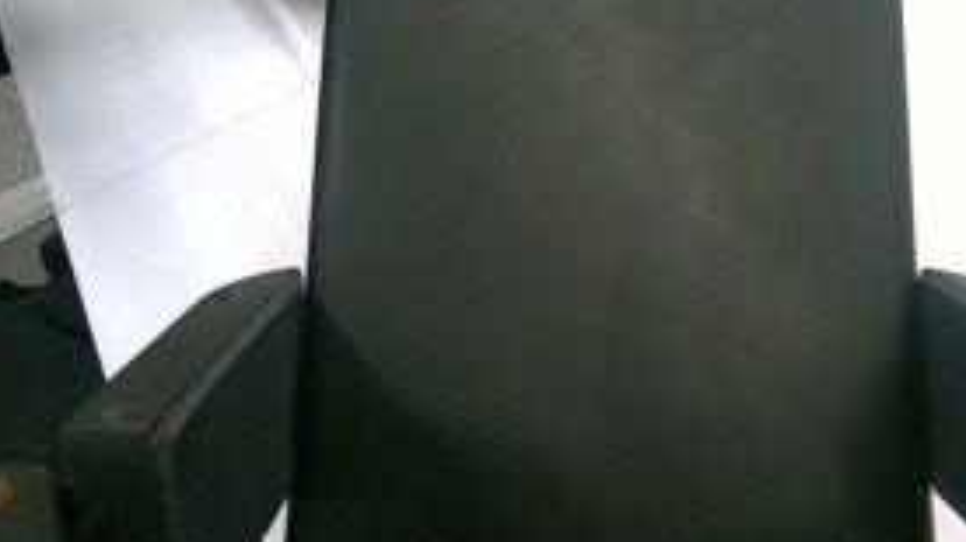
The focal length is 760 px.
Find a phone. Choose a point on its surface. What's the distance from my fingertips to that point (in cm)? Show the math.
Where the fingertips would meet: at (594, 320), depth: about 11.2 cm
Phone: at (607, 260), depth: about 8.2 cm
Ahead = object depth - fingertip depth = 8.2 - 11.2 = -3.0 cm
Right of the fingertips: about -0.1 cm
Down from the fingertips: about -0.8 cm
Distance = sqrt(ahead^2 + right^2 + down^2) = sqrt((-3.0)^2 + (-0.1)^2 + (-0.8)^2) = 3.1 cm
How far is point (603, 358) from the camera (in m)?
0.081
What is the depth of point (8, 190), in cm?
128.3
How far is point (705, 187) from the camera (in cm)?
8.3
